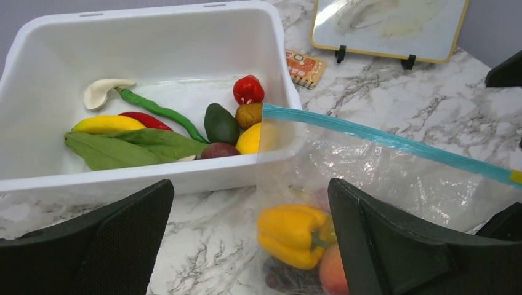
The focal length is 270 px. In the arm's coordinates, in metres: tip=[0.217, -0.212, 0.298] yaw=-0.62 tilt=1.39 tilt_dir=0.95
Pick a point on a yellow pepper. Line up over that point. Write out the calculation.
Yellow pepper: pixel (292, 236)
Spot straight below the gripper: (257, 257)
Error right in the image ≈ 0.041 m
Error up in the image ≈ 0.005 m
Image right, in the arm's axes = (cos(yaw), sin(yaw)) = (cos(-0.62), sin(-0.62)) = (0.814, -0.581)
Image up, in the arm's axes = (-sin(yaw), cos(yaw)) = (0.581, 0.814)
Move = error right × image right + error up × image up = 0.041 × (0.814, -0.581) + 0.005 × (0.581, 0.814) = (0.036, -0.020) m
New position = tip + move = (0.217, -0.212) + (0.036, -0.020) = (0.253, -0.232) m
Distance to move = √(0.036² + (-0.020)²) = 0.041 m
Already lined up (within 0.02 m)? 0.041 ≥ 0.02, so no
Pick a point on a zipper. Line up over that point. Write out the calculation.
Zipper: pixel (508, 176)
Spot straight below the gripper: (257, 257)
Error right in the image ≈ 0.236 m
Error up in the image ≈ 0.041 m
Image right, in the arm's axes = (cos(yaw), sin(yaw)) = (cos(-0.62), sin(-0.62)) = (0.814, -0.581)
Image up, in the arm's axes = (-sin(yaw), cos(yaw)) = (0.581, 0.814)
Move = error right × image right + error up × image up = 0.236 × (0.814, -0.581) + 0.041 × (0.581, 0.814) = (0.216, -0.104) m
New position = tip + move = (0.217, -0.212) + (0.216, -0.104) = (0.433, -0.316) m
Distance to move = √(0.216² + (-0.104)²) = 0.240 m
Already lined up (within 0.02 m)? 0.240 ≥ 0.02, so no
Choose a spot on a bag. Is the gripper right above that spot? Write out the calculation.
Bag: pixel (450, 188)
Spot straight below the gripper: (257, 257)
Error right in the image ≈ 0.196 m
Error up in the image ≈ 0.038 m
Image right, in the arm's axes = (cos(yaw), sin(yaw)) = (cos(-0.62), sin(-0.62)) = (0.814, -0.581)
Image up, in the arm's axes = (-sin(yaw), cos(yaw)) = (0.581, 0.814)
Move = error right × image right + error up × image up = 0.196 × (0.814, -0.581) + 0.038 × (0.581, 0.814) = (0.182, -0.083) m
New position = tip + move = (0.217, -0.212) + (0.182, -0.083) = (0.399, -0.295) m
Distance to move = √(0.182² + (-0.083)²) = 0.200 m
Lined up (within 0.02 m)? 0.200 ≥ 0.02, so no
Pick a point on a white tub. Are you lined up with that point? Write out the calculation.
White tub: pixel (185, 48)
Spot straight below the gripper: (257, 257)
Error right in the image ≈ -0.137 m
Error up in the image ≈ 0.363 m
Image right, in the arm's axes = (cos(yaw), sin(yaw)) = (cos(-0.62), sin(-0.62)) = (0.814, -0.581)
Image up, in the arm's axes = (-sin(yaw), cos(yaw)) = (0.581, 0.814)
Move = error right × image right + error up × image up = -0.137 × (0.814, -0.581) + 0.363 × (0.581, 0.814) = (0.099, 0.375) m
New position = tip + move = (0.217, -0.212) + (0.099, 0.375) = (0.316, 0.163) m
Distance to move = √(0.099² + 0.375²) = 0.388 m
Lined up (within 0.02 m)? 0.388 ≥ 0.02, so no
